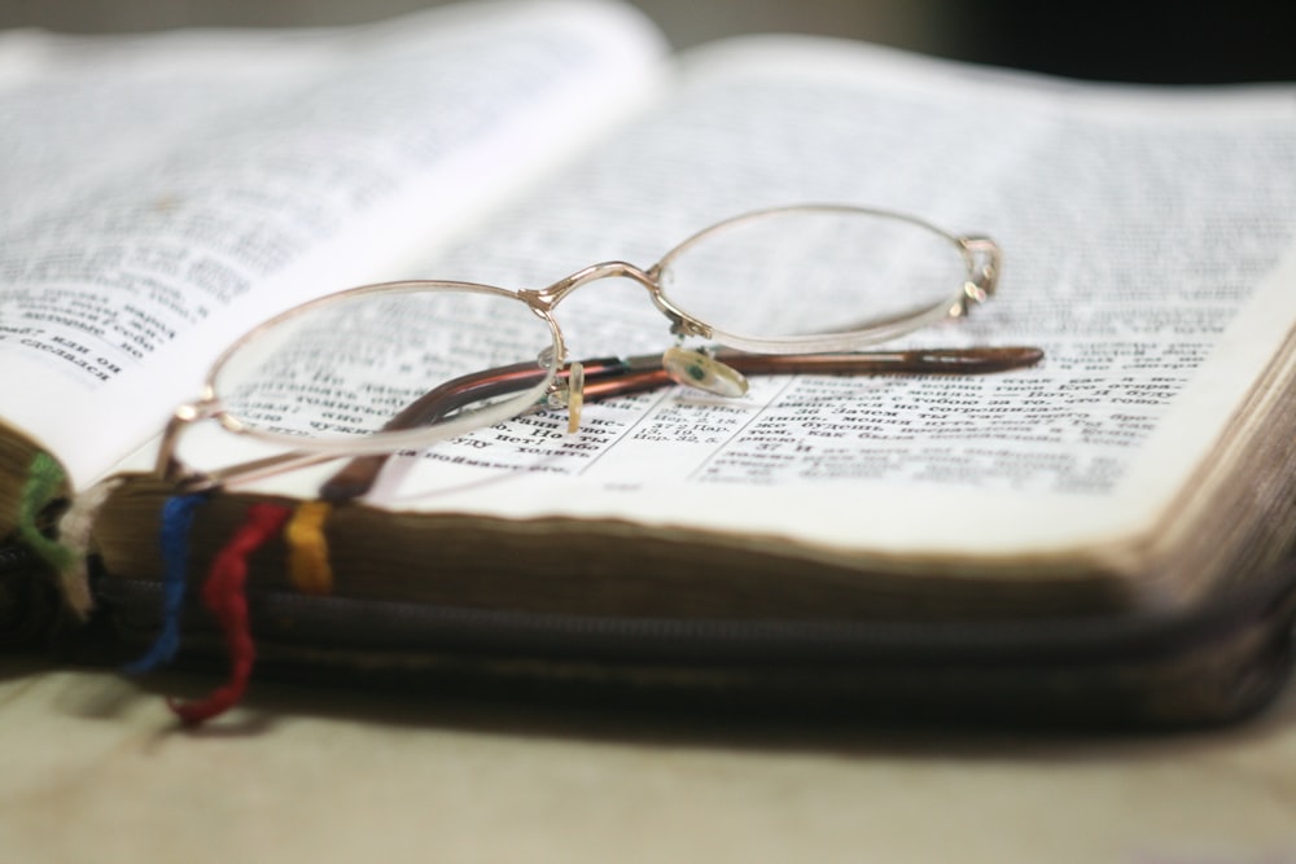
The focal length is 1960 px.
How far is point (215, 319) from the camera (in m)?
0.314
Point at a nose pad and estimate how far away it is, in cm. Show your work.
Location: (703, 372)
Edges: (661, 356), (745, 389)
Size in the image = √((745 − 661)² + (389 − 356)²) = 90 px
Real size ≈ 1.3 cm
Depth = focal length × real size / size in the image = 1960 × 1.3 / 90 = 28.3 cm
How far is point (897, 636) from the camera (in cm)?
23.5
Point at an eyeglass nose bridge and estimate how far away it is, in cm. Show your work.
Location: (617, 272)
Edges: (520, 290), (710, 328)
Size in the image = √((710 − 520)² + (328 − 290)²) = 194 px
Real size ≈ 3.0 cm
Depth = focal length × real size / size in the image = 1960 × 3.0 / 194 = 30.3 cm
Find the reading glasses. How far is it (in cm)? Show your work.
Location: (526, 367)
Edges: (170, 425), (999, 263)
Size in the image = √((999 − 170)² + (425 − 263)²) = 845 px
Real size ≈ 13.1 cm
Depth = focal length × real size / size in the image = 1960 × 13.1 / 845 = 30.4 cm
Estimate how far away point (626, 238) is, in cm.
34.7
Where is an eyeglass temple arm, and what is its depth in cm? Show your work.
Location: (652, 378)
Edges: (320, 487), (1041, 352)
Size in the image = √((1041 − 320)² + (487 − 352)²) = 734 px
Real size ≈ 10.8 cm
Depth = focal length × real size / size in the image = 1960 × 10.8 / 734 = 28.8 cm
